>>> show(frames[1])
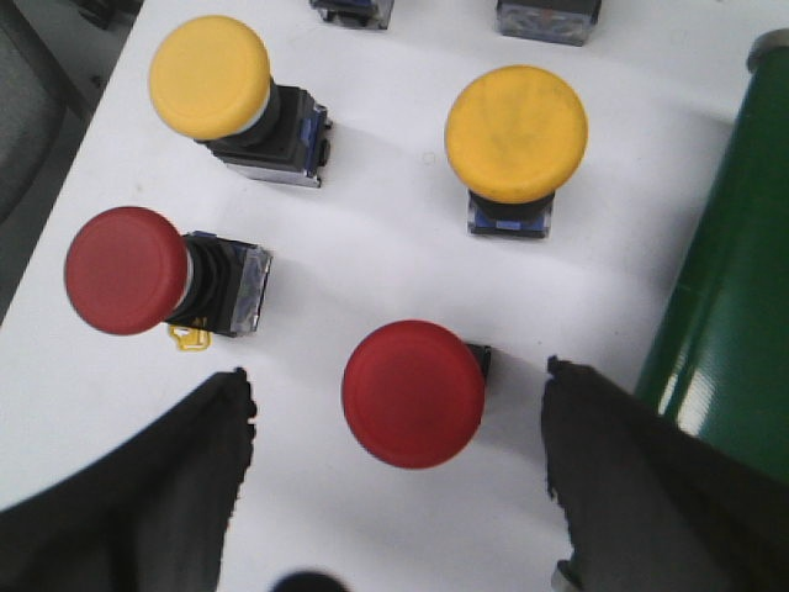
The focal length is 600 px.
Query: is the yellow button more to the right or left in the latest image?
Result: right
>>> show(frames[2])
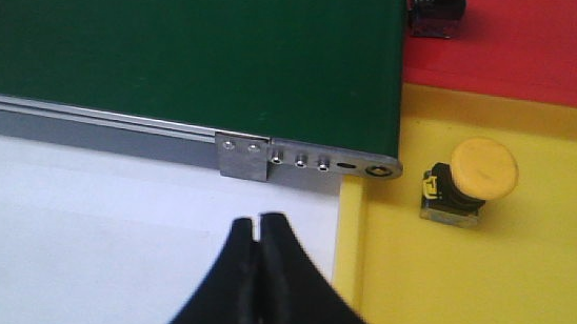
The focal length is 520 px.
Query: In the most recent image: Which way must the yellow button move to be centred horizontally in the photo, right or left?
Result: left
